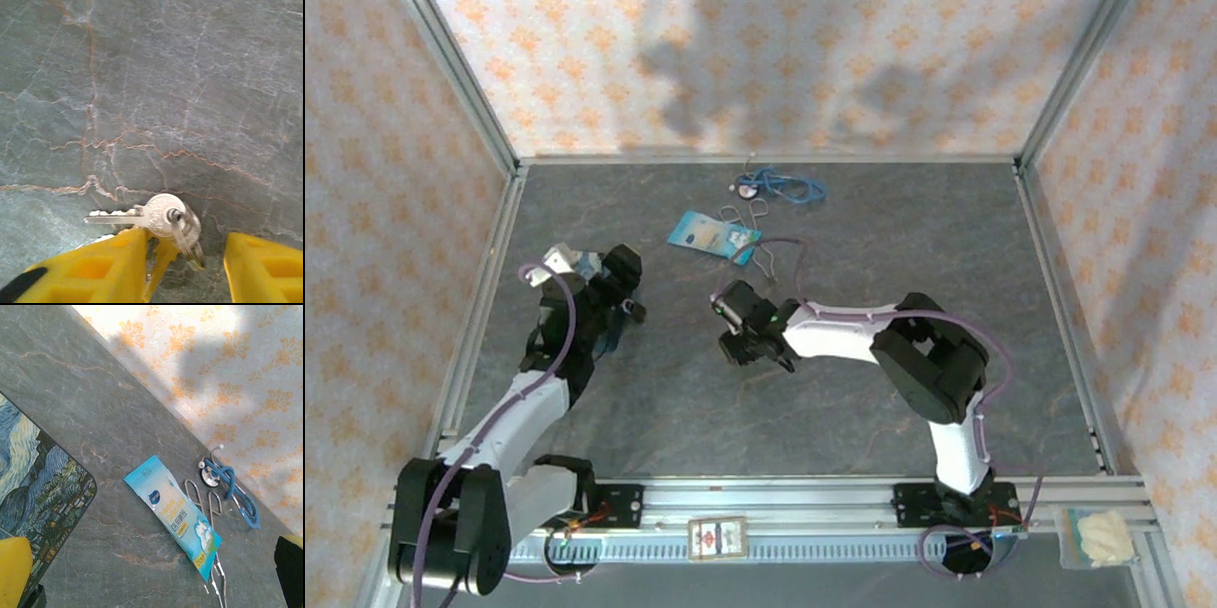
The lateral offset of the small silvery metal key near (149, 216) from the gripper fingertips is 0.015 m to the left.
